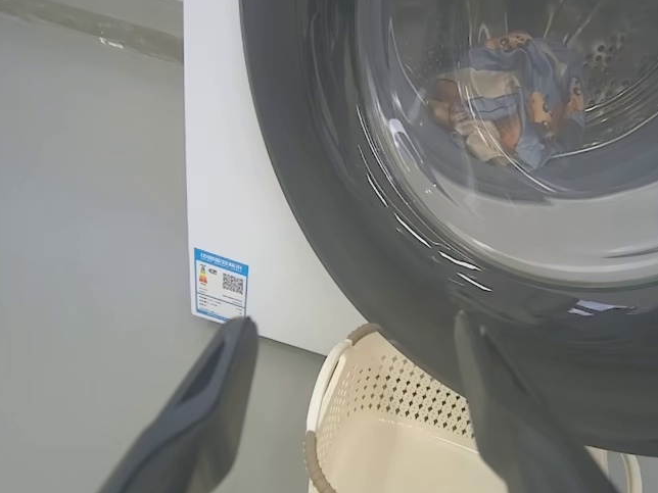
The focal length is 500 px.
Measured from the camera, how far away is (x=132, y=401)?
0.546 metres

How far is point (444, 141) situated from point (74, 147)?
663 millimetres

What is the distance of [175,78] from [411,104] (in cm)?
78.3

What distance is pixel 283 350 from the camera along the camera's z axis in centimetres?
62.5

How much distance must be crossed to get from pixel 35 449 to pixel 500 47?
22.66 inches

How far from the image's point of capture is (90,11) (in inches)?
42.64

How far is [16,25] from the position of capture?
1.127m

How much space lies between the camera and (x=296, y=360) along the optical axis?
2.020 ft

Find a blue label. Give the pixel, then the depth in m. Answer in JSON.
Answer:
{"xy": [221, 283], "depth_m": 0.575}

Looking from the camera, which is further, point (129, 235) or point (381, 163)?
point (129, 235)

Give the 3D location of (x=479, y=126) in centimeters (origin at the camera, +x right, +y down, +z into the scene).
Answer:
(13.9, -11.0, 44.4)

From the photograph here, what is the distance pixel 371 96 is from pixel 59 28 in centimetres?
104.1

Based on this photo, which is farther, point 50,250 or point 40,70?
point 40,70

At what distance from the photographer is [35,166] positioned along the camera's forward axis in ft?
2.593

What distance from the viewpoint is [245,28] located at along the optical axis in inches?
14.57

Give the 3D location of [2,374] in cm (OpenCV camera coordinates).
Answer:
(-34.5, 13.6, 54.7)

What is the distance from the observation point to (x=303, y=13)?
0.356m
